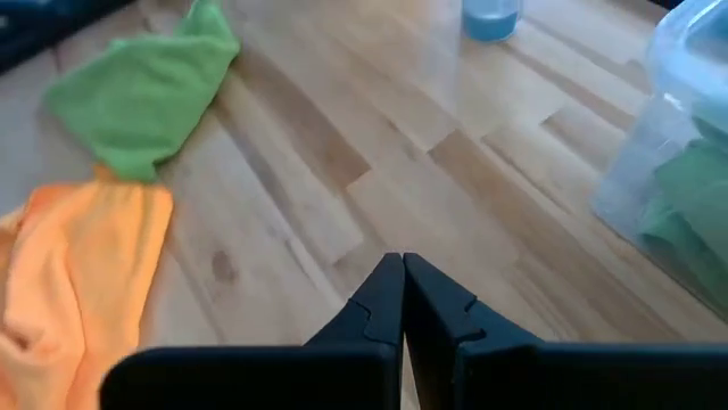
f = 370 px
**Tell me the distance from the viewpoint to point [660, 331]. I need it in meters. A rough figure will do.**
Roughly 0.24 meters from the viewpoint.

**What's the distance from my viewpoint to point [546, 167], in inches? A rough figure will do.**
It's 12 inches away.

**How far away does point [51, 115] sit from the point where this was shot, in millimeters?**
Close to 436 millimeters.

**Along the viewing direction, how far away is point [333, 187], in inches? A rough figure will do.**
Around 13 inches.

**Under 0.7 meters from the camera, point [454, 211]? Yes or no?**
yes

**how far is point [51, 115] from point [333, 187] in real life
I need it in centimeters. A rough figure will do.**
I'd say 38 centimeters.

